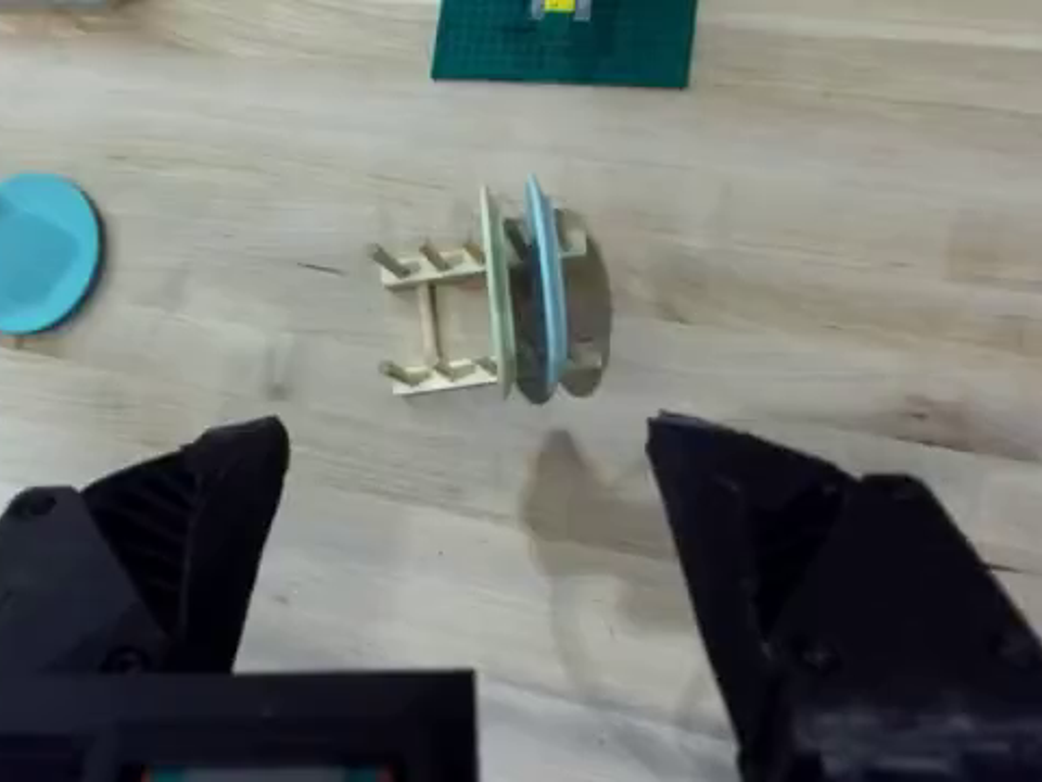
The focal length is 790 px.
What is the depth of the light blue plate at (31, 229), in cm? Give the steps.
Physical size ≈ 11.5 cm
Opposite edges: (28, 174), (28, 333)
Apparent size = 333 - 174 = 159 px
Depth = focal length · physical size / apparent size = 790 · 11.5 / 159 = 57.1 cm
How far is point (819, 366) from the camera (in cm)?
44.4
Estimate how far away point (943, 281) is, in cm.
43.5
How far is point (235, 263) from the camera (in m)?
0.53
